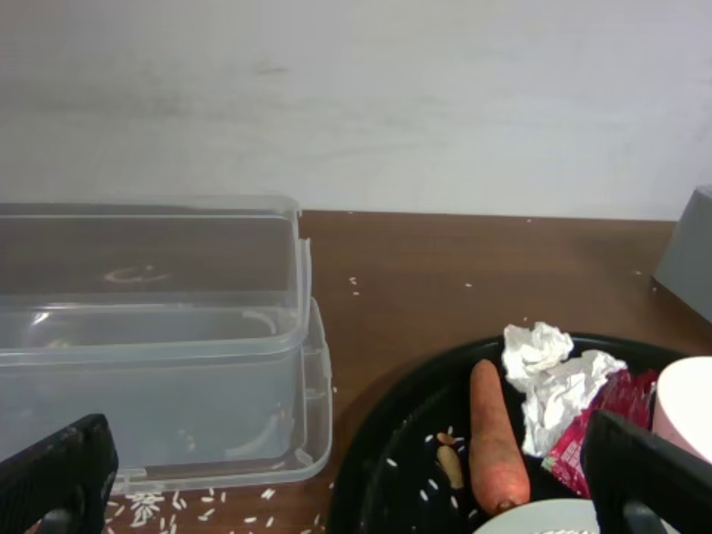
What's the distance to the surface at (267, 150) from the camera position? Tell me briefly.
It's roughly 593 millimeters from the lens.
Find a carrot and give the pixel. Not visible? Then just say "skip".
(497, 436)
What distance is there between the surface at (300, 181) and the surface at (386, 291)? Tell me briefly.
The distance is about 221 millimeters.
